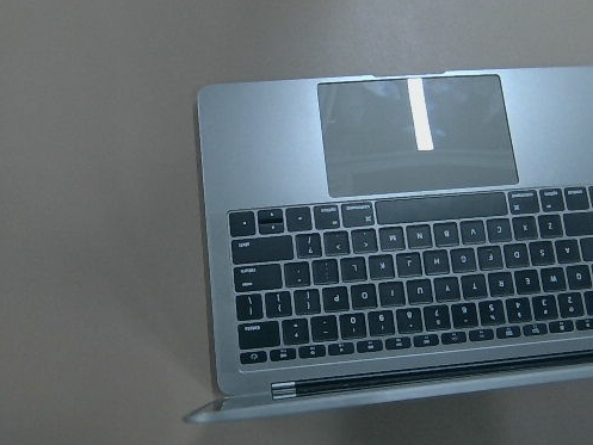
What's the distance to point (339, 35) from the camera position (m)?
0.420 meters.
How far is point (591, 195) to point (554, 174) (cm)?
3.0 centimeters.
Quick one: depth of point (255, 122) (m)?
0.389 meters.
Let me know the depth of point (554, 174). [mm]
399 millimeters.
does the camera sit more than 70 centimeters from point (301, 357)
Nope.
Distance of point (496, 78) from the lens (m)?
0.414 meters.
